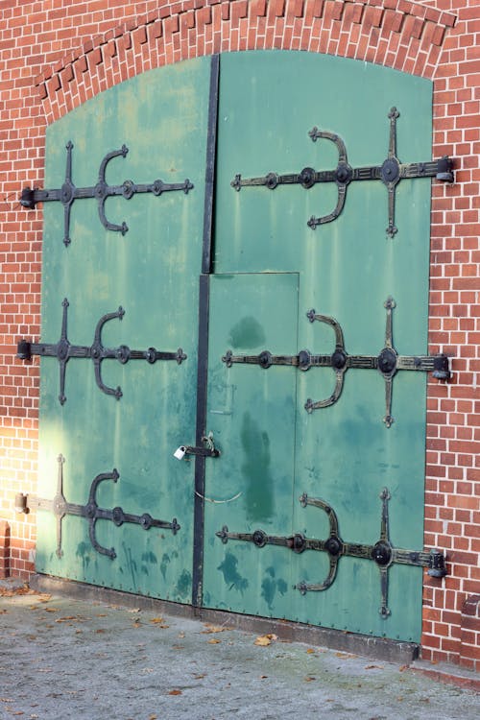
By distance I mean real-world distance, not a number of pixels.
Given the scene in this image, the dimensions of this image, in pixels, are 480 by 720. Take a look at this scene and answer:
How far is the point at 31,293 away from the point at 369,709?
14.0 ft

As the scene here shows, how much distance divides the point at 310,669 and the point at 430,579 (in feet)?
2.83

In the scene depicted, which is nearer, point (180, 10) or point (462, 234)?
point (462, 234)

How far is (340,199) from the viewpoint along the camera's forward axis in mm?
6844

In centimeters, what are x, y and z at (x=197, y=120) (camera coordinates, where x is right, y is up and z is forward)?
(-29, 162, 752)

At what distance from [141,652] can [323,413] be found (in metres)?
1.82

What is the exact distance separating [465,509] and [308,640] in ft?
4.44

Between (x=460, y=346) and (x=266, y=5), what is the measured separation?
8.48 feet

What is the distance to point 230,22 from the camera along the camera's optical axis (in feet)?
24.1

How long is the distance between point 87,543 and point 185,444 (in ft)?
3.95

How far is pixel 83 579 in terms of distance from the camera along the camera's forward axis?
812 centimetres

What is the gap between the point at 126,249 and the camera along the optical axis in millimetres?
7898

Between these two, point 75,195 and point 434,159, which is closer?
point 434,159

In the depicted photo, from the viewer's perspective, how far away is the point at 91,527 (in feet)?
26.4

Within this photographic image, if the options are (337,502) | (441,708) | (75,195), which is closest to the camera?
(441,708)

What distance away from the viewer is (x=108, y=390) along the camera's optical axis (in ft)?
26.1

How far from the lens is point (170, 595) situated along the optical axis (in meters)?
7.61

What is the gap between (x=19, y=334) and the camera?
336 inches

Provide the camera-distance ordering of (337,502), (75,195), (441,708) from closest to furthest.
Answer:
(441,708) → (337,502) → (75,195)

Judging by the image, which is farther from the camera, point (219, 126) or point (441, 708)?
point (219, 126)

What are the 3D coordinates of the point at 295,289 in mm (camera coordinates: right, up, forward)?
(348, 445, 7016)

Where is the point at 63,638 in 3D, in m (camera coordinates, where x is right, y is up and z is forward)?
(-1.11, -1.76, 7.04)

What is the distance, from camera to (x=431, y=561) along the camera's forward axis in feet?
21.0
